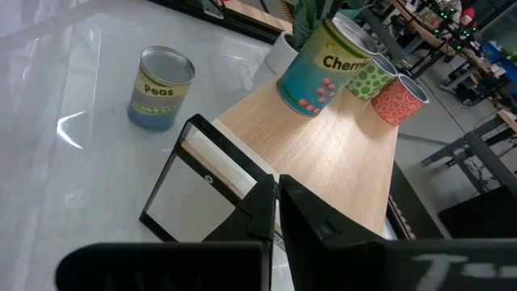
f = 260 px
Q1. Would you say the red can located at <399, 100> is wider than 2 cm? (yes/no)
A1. yes

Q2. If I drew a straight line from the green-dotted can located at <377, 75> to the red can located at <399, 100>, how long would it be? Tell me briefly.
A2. It's about 5 cm.

